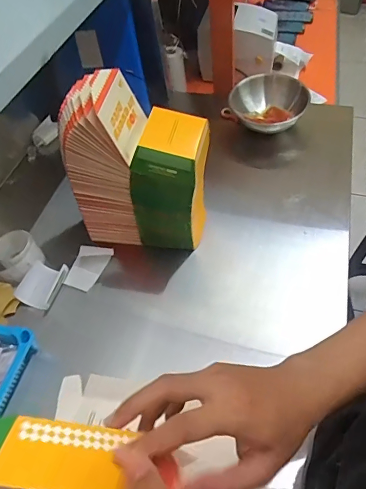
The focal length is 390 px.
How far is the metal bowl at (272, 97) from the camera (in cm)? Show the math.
Edges: (227, 100), (310, 100)
Real size: about 20.7 cm
Apparent size = 310 - 227 = 83 px
Distance from the camera = focal length * real size / apparent size = 390 * 20.7 / 83 = 97.3 cm
